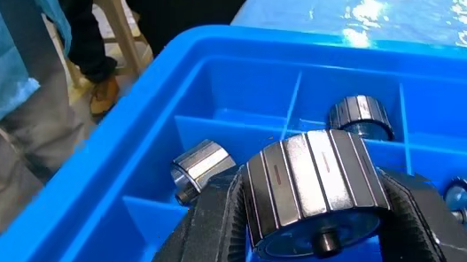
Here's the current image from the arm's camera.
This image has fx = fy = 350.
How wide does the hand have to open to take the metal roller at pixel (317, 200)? Close to 3.3 centimeters.
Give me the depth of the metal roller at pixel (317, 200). Close to 7.7 centimeters.
